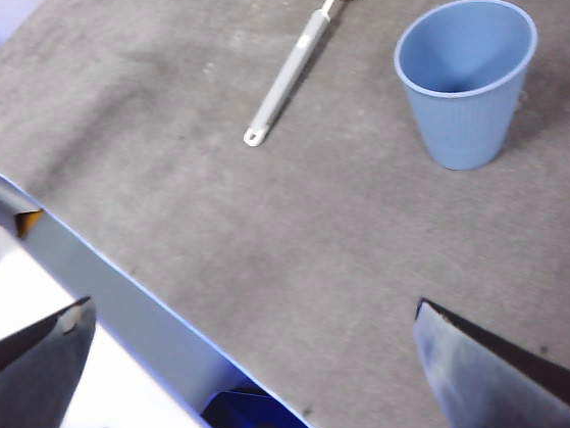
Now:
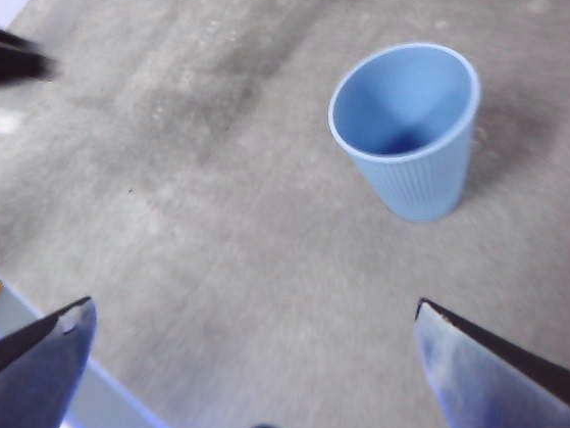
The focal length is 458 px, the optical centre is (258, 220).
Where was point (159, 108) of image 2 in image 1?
[210, 64]
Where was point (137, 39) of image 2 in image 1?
[189, 0]
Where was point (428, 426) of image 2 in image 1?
hidden
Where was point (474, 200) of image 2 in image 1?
[512, 152]
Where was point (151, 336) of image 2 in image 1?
[198, 264]
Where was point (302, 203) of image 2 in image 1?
[347, 152]
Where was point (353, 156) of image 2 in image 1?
[412, 90]
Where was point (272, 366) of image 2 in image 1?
[314, 291]
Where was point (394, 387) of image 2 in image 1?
hidden
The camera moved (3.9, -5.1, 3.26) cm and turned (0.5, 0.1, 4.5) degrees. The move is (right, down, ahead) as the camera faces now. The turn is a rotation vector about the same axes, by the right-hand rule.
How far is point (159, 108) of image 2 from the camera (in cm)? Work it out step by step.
Same point in image 1: (210, 64)
Lens distortion: small
Corrected for the turn = (210, 64) rotated by (-0.5, -0.1, -4.5) degrees = (197, 73)
Shift in x = 197 − 159 = 38 px
Pixels from centre = 197 − 258 = -61 px
Depth = (focal length × move right − pixels from centre × move ahead) / shift = (458 × 3.9 − (-61) × 3.26) / 38 = (1786.2 − (-198.86)) / 38 = 1985.06 / 38 = 52.2 cm
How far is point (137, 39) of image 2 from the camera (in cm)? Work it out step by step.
Same point in image 1: (189, 0)
Lens distortion: small
Corrected for the turn = (189, 0) rotated by (-0.5, -0.1, -4.5) degrees = (172, 11)
Shift in x = 172 − 137 = 35 px
Pixels from centre = 172 − 258 = -86 px
Depth = (focal length × move right − pixels from centre × move ahead) / shift = (458 × 3.9 − (-86) × 3.26) / 35 = (1786.2 − (-280.36)) / 35 = 2066.56 / 35 = 59.0 cm
